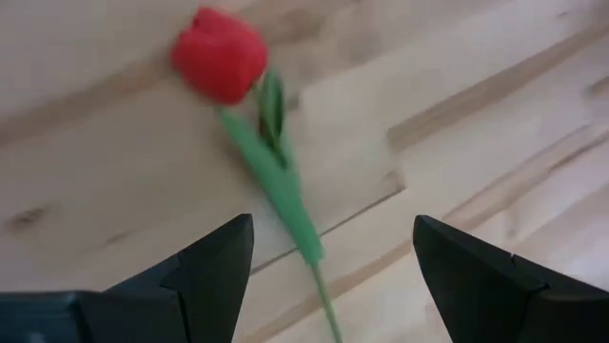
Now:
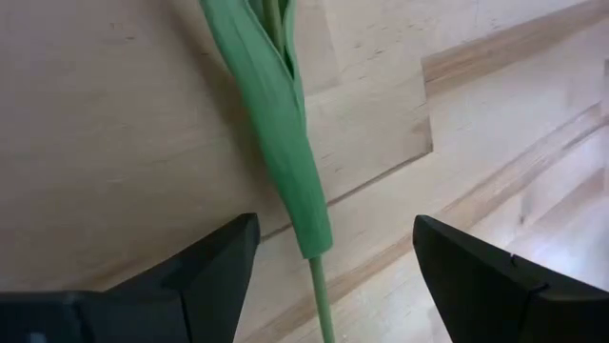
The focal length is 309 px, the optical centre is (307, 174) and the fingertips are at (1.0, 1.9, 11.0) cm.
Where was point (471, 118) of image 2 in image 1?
[439, 160]
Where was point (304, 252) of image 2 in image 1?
[306, 259]
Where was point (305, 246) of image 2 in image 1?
[307, 253]
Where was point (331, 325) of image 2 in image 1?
[334, 314]
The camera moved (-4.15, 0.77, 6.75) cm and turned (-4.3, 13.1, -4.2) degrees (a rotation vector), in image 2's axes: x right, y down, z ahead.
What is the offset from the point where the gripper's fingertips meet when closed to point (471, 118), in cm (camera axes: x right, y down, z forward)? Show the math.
Match in image 1: (439, 160)
Lens distortion: small
Without the rotation = (439, 160) rotated by (4.3, -13.1, 4.2) degrees = (364, 145)
Shift in x = 364 - 471 = -107 px
Pixels from centre = 364 - 307 = 57 px
Depth = (focal length × move right - pixels from centre × move ahead) / shift = (309 × (-4.15) - 57 × 6.75) / (-107) = (-1282.35 - 384.75) / (-107) = -1667.1 / (-107) = 15.6 cm
Right of the camera = (x - centre x) × depth / focal length = (471 - 307) × 15.6 / 309 = 8.3 cm
Down from the camera = (y - centre y) × depth / focal length = (118 - 174) × 15.6 / 309 = -2.8 cm
From the fingertips = (right, down, depth) - fingertips = (8.3, -2.8, 15.6) - (1.0, 1.9, 11.0) = (7.3, -4.7, 4.6) cm
Between the fingers? no
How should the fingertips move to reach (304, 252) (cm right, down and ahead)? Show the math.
Match in image 1: (306, 259)
Lens distortion: small
Without the rotation = (306, 259) rotated by (4.3, -13.1, 4.2) degrees = (229, 234)
Shift in x = 229 - 304 = -75 px
Pixels from centre = 229 - 307 = -78 px
Depth = (focal length × move right - pixels from centre × move ahead) / shift = (309 × (-4.15) - (-78) × 6.75) / (-75) = (-1282.35 - (-526.5)) / (-75) = -755.85 / (-75) = 10.1 cm
Right of the camera = (x - centre x) × depth / focal length = (304 - 307) × 10.1 / 309 = -0.1 cm
Down from the camera = (y - centre y) × depth / focal length = (252 - 174) × 10.1 / 309 = 2.5 cm
From the fingertips = (right, down, depth) - fingertips = (-0.1, 2.5, 10.1) - (1.0, 1.9, 11.0) = (-1.1, 0.6, -0.9) cm
Between the fingers? yes
